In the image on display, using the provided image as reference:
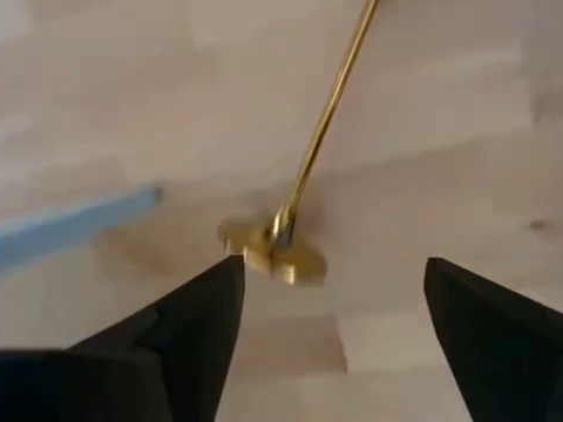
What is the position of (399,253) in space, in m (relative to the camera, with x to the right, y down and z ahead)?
(0.074, 0.027, 0.236)

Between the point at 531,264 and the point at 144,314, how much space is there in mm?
223

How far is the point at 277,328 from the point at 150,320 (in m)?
0.21

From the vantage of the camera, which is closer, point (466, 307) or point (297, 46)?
point (466, 307)

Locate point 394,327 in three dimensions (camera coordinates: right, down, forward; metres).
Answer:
(0.075, 0.077, 0.249)

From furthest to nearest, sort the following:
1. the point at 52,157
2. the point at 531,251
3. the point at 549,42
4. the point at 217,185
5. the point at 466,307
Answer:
the point at 52,157 → the point at 217,185 → the point at 531,251 → the point at 549,42 → the point at 466,307

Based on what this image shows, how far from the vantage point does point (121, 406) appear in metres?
0.05

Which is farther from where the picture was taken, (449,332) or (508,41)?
(508,41)

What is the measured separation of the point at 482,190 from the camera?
21.2 centimetres

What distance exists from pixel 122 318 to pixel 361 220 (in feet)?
0.66

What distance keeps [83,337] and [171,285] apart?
10.0 cm

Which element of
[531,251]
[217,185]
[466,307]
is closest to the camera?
[466,307]

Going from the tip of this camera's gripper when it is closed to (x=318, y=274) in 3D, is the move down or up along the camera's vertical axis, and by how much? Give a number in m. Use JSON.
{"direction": "down", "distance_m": 0.024}

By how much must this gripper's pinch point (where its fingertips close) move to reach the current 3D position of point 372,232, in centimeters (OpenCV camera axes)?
(4.0, -0.4, 12.9)

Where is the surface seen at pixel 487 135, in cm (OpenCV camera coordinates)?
(11.4, -4.2, 20.4)

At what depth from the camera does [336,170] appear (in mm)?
234

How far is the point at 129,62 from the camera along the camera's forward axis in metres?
0.25

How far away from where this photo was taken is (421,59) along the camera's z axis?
0.20 meters

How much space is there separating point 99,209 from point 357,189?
0.484 ft

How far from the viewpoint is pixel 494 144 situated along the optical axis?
0.20m

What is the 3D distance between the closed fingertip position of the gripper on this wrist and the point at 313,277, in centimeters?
14.3

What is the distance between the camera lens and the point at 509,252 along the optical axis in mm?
216

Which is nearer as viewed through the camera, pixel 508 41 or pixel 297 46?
pixel 508 41

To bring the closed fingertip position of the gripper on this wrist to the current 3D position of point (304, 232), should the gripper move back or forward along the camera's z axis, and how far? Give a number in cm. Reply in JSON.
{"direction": "forward", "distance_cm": 14.1}

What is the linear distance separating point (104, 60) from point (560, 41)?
0.27m

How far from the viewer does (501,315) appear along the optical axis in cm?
7.0

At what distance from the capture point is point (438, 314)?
0.10 m
